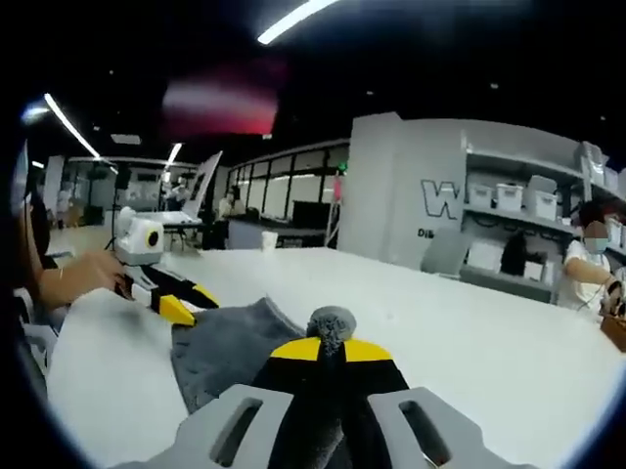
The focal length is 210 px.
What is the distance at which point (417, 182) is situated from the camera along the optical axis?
2508 mm

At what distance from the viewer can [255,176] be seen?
17.981 ft

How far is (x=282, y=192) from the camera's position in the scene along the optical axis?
4.823 metres

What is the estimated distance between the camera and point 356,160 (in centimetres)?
281.3

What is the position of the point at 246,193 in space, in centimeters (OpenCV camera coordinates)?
(-227.0, -141.8, 569.4)

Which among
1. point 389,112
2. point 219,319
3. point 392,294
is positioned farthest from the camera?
point 389,112

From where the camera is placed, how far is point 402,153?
2.611m

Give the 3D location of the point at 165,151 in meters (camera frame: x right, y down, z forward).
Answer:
(-4.372, -2.493, 4.070)

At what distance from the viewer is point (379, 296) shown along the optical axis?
1.787 ft

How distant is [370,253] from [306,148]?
2.960 m

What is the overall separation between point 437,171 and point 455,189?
337 mm

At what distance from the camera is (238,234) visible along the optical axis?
254.9 cm

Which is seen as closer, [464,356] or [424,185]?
[464,356]

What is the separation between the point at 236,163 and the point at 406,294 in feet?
21.237

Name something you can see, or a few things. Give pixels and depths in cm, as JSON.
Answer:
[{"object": "towel", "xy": [235, 348], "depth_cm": 18.1}]

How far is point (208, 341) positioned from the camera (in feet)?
0.571

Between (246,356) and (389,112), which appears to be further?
(389,112)

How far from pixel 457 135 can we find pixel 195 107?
2.910m
